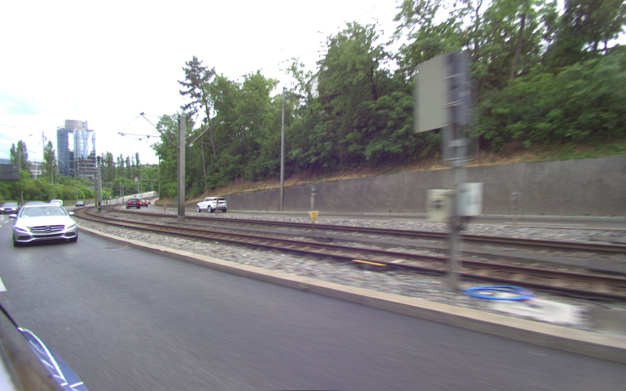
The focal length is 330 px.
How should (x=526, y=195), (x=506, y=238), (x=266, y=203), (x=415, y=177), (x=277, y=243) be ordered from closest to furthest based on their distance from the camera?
1. (x=506, y=238)
2. (x=277, y=243)
3. (x=526, y=195)
4. (x=415, y=177)
5. (x=266, y=203)

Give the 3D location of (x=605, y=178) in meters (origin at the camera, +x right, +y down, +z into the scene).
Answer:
(14.90, -0.80, 16.31)

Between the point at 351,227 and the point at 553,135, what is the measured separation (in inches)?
604

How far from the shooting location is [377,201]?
2475cm

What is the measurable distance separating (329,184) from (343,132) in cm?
457

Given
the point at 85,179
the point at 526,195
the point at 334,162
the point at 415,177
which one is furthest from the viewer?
the point at 85,179

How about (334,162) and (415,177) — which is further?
(334,162)

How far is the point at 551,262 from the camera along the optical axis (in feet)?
23.5

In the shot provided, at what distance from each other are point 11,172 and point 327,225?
6023 cm

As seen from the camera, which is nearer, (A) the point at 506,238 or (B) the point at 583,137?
(A) the point at 506,238

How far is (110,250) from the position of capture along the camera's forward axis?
31.7ft

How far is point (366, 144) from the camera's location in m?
27.3

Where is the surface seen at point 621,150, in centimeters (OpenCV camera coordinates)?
(1579, -215, 1636)

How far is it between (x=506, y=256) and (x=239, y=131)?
38.3 meters

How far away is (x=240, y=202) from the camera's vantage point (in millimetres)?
36865

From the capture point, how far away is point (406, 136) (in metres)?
24.4

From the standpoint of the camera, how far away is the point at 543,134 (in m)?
19.3

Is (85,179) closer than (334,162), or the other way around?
(334,162)

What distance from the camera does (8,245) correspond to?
1153 centimetres

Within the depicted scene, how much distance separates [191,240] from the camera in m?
12.2

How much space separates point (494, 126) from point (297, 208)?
16.9 metres

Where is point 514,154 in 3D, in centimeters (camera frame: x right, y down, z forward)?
(1273, -241, 2008)

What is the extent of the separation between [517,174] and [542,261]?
1358 cm
